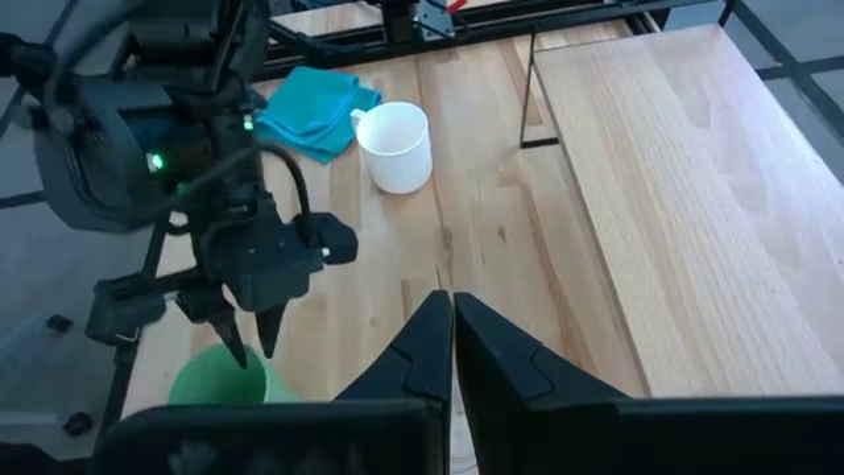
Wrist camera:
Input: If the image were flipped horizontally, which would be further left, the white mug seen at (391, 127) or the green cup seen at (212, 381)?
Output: The white mug
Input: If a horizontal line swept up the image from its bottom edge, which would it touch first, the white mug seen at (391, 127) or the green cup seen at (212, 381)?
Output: The green cup
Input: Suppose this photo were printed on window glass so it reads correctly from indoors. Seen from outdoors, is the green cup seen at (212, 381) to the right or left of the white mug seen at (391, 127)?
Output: Right
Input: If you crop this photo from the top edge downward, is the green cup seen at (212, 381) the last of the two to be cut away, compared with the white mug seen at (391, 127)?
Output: Yes
